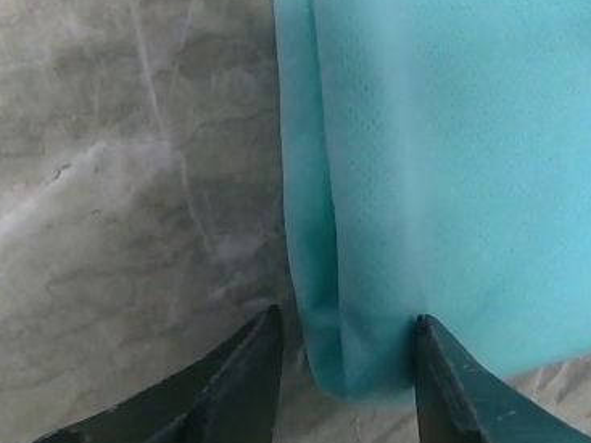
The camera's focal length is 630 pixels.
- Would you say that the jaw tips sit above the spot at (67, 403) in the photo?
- Yes.
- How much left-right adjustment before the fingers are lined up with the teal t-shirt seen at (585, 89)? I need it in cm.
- Something like 6.1 centimeters to the right.
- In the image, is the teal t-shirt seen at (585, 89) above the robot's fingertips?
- Yes.
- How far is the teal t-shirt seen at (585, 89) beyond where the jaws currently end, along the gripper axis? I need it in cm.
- Close to 5.8 centimeters.
